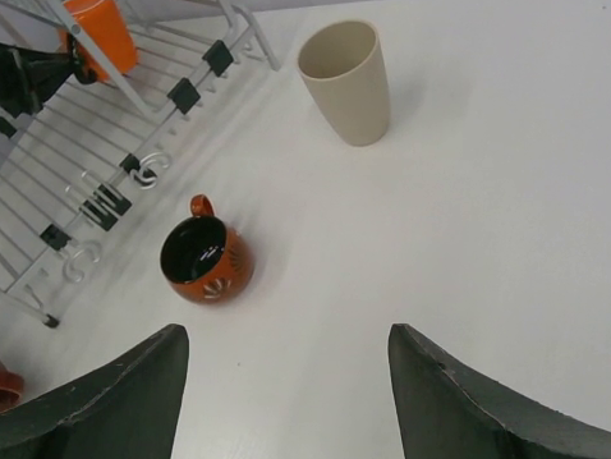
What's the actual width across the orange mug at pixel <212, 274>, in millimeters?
about 75 mm
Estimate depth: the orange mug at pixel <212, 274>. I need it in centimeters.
about 44.4 cm
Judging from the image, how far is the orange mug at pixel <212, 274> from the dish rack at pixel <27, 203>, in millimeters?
about 410 mm
